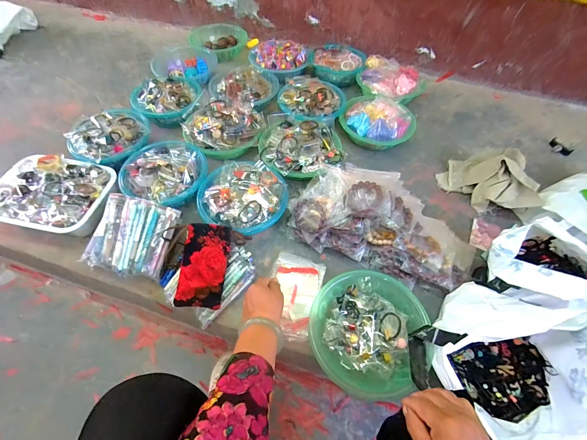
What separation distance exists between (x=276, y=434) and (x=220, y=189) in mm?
592

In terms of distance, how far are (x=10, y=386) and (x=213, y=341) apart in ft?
1.50

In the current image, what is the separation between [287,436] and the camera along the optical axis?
0.67 meters

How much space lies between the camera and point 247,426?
31.6 cm

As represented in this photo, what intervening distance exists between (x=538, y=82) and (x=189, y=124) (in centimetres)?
135.0

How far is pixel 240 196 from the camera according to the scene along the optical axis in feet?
2.35

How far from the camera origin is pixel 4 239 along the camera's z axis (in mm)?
720

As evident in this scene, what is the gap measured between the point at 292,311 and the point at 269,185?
316 millimetres

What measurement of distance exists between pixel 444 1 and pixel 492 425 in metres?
1.29

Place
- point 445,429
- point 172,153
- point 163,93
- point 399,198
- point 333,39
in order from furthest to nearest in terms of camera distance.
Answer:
point 333,39
point 163,93
point 172,153
point 399,198
point 445,429

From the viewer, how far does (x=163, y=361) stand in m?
0.75

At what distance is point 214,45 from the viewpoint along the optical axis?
50.73 inches

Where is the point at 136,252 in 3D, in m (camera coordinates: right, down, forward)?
(-0.344, 0.071, 0.636)

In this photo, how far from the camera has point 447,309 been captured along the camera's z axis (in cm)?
61.9

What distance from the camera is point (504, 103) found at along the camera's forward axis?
3.843ft

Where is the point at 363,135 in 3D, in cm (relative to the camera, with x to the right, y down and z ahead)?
(21.8, -26.2, 89.9)

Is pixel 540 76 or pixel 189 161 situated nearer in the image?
pixel 189 161

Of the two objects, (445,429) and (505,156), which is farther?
(505,156)

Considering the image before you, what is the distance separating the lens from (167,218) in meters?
0.68

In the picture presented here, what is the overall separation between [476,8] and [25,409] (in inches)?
70.39

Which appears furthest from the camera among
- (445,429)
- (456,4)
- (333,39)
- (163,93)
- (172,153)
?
(333,39)

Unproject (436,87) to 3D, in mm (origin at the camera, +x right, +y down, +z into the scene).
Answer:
(578, -536, 1177)

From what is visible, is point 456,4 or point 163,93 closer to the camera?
point 163,93
